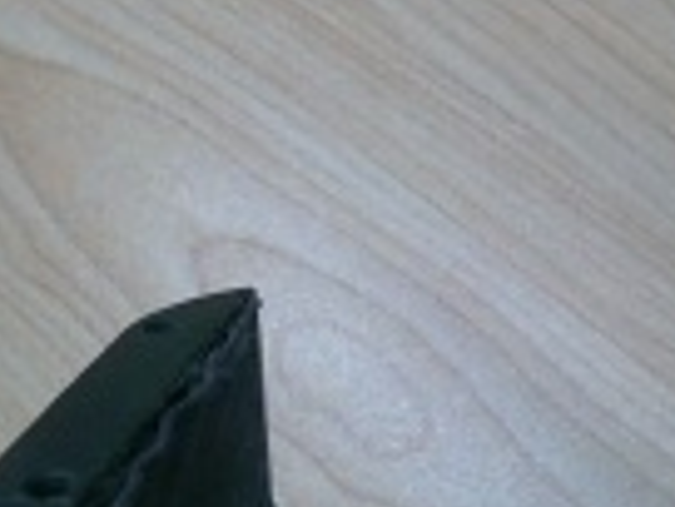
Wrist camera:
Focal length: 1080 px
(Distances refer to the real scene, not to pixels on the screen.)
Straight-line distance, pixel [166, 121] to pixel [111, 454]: 11cm.
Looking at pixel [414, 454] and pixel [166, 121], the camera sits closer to pixel [414, 454].
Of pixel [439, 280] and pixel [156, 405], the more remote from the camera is pixel [439, 280].
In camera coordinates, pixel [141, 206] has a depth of 16cm.
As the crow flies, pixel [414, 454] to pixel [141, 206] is 6cm.
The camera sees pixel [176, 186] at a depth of 17cm.
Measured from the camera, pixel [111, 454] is 7cm away.
